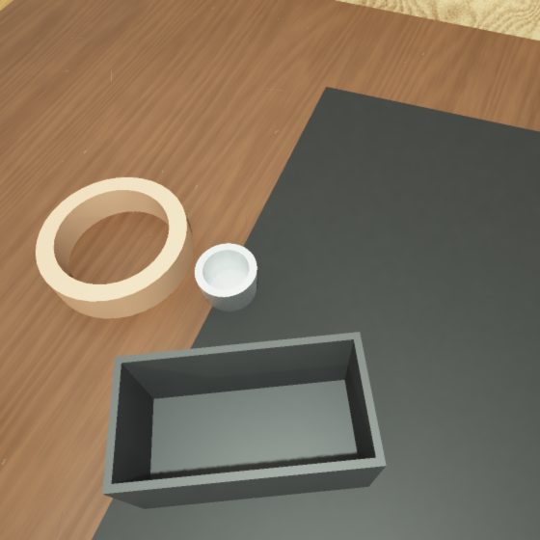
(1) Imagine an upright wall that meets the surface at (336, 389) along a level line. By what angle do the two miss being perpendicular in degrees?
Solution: 0 degrees
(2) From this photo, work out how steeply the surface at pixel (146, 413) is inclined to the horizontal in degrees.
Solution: 90 degrees
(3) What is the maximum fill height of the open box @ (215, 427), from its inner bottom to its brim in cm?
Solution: 6 centimeters
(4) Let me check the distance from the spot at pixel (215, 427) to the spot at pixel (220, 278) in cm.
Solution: 10 centimeters
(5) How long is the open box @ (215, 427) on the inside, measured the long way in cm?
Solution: 11 centimeters
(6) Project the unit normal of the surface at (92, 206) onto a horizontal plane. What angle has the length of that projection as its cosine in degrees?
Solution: 0 degrees
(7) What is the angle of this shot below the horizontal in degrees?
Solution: 58 degrees
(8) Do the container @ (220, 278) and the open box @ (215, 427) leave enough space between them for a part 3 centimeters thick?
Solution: Yes
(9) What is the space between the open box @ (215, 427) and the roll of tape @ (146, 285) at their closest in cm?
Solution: 6 centimeters
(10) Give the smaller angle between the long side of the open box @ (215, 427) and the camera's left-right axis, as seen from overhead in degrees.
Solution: 5 degrees
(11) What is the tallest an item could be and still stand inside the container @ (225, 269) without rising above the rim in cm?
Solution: 2 centimeters
